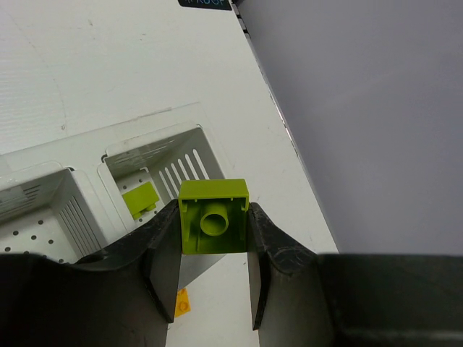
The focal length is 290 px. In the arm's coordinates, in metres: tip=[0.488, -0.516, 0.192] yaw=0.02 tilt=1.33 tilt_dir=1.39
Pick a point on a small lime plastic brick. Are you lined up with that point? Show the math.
Small lime plastic brick: pixel (214, 205)
Where the gripper would land if it went straight down: (215, 208)
Offset right in the picture ≈ -0.011 m
Offset up in the picture ≈ -0.004 m
Picture right, in the arm's axes = (cos(yaw), sin(yaw)) = (cos(0.02), sin(0.02)) = (1.000, 0.020)
Picture up, in the arm's axes = (-sin(yaw), cos(yaw)) = (-0.020, 1.000)
Move = offset right · picture right + offset up · picture up = -0.011 · (1.000, 0.020) + (-0.004) · (-0.020, 1.000) = (-0.011, -0.004) m
Goal = tip + move = (0.488, -0.516) + (-0.011, -0.004) = (0.477, -0.520) m
Distance to move = √((-0.011)² + (-0.004)²) = 0.012 m
Lined up (within 0.02 m)? 0.012 < 0.02, so yes
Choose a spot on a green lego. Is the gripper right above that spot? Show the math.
Green lego: pixel (142, 199)
Where the gripper would land if it went straight down: (215, 208)
Offset right in the picture ≈ -0.002 m
Offset up in the picture ≈ 0.028 m
Picture right, in the arm's axes = (cos(yaw), sin(yaw)) = (cos(0.02), sin(0.02)) = (1.000, 0.020)
Picture up, in the arm's axes = (-sin(yaw), cos(yaw)) = (-0.020, 1.000)
Move = offset right · picture right + offset up · picture up = -0.002 · (1.000, 0.020) + 0.028 · (-0.020, 1.000) = (-0.003, 0.028) m
Goal = tip + move = (0.488, -0.516) + (-0.003, 0.028) = (0.485, -0.488) m
Distance to move = √((-0.003)² + 0.028²) = 0.028 m
Lined up (within 0.02 m)? 0.028 ≥ 0.02, so no
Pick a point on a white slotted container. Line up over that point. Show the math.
White slotted container: pixel (47, 220)
Where the gripper would land if it went straight down: (215, 208)
Offset right in the picture ≈ -0.062 m
Offset up in the picture ≈ 0.009 m (as if seen from straight overhead; perspective puts the point's pixel below the landing spot)
Picture right, in the arm's axes = (cos(yaw), sin(yaw)) = (cos(0.02), sin(0.02)) = (1.000, 0.020)
Picture up, in the arm's axes = (-sin(yaw), cos(yaw)) = (-0.020, 1.000)
Move = offset right · picture right + offset up · picture up = -0.062 · (1.000, 0.020) + 0.009 · (-0.020, 1.000) = (-0.062, 0.008) m
Goal = tip + move = (0.488, -0.516) + (-0.062, 0.008) = (0.426, -0.508) m
Distance to move = √((-0.062)² + 0.008²) = 0.063 m
Already lined up (within 0.02 m)? 0.063 ≥ 0.02, so no
